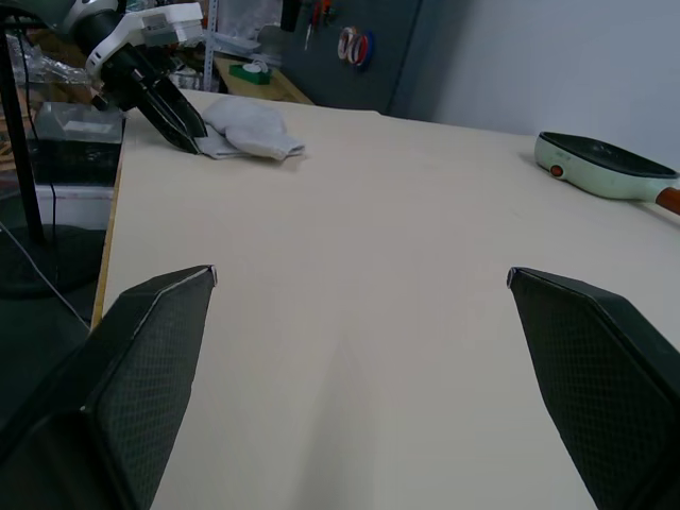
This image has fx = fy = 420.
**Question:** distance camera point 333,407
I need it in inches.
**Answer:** About 7.2in.

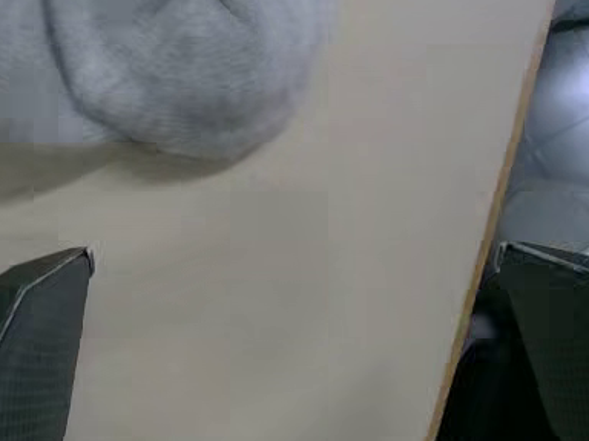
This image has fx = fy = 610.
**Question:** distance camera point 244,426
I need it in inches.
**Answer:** About 4.5in.

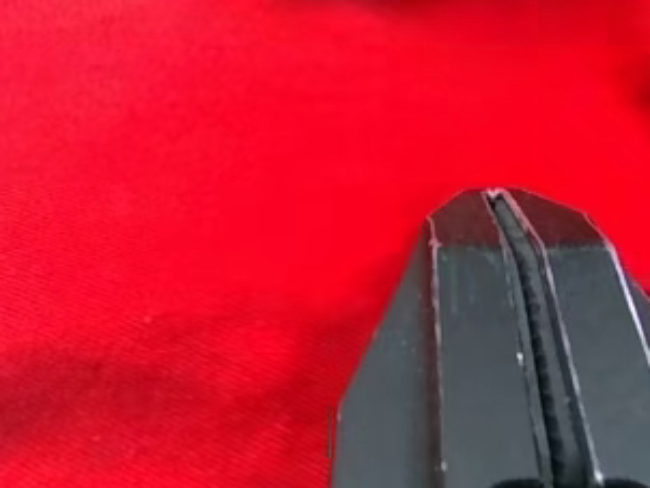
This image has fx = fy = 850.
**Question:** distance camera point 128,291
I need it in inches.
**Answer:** About 3.9in.

